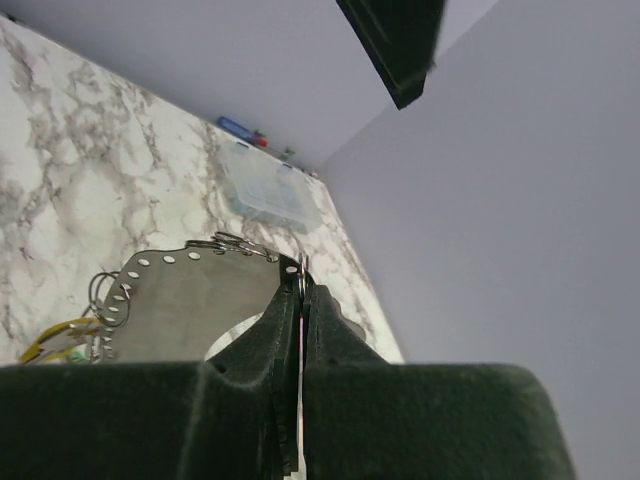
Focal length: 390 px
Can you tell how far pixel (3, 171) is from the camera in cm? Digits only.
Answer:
38.0
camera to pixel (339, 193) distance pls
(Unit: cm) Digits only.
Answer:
98.3
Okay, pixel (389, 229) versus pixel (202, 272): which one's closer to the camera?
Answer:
pixel (202, 272)
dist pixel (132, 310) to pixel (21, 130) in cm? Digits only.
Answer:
37.8
